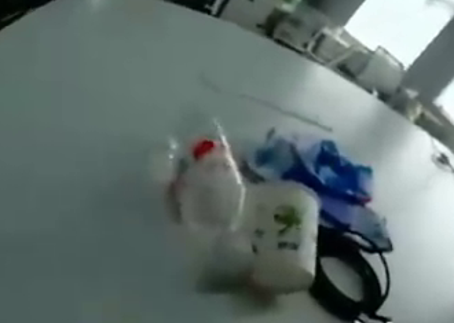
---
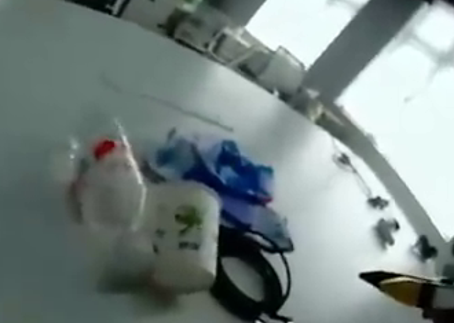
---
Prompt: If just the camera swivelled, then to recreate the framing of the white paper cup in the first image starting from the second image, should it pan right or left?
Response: Left

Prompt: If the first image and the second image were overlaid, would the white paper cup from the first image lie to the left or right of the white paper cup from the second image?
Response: Right

